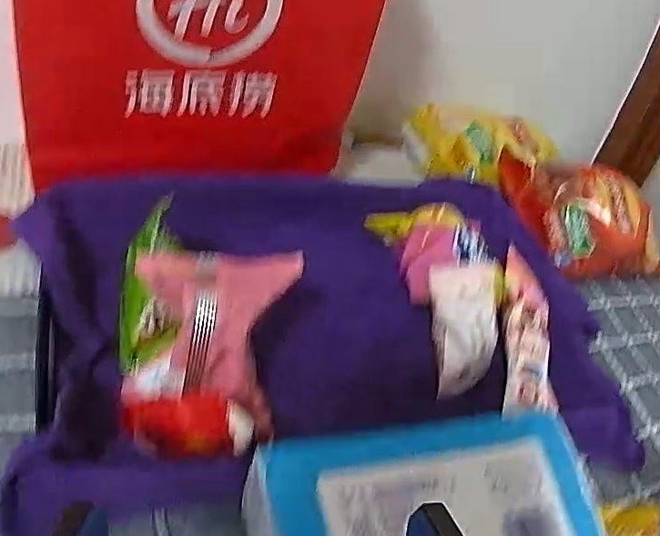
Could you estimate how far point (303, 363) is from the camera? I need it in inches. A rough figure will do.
Approximately 12 inches.

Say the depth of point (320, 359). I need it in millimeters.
317 millimeters from the camera.

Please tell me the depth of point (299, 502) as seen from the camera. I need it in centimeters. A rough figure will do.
20 centimeters, roughly.

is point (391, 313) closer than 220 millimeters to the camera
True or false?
False

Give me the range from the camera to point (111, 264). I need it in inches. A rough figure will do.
Around 13 inches.

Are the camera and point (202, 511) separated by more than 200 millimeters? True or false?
True

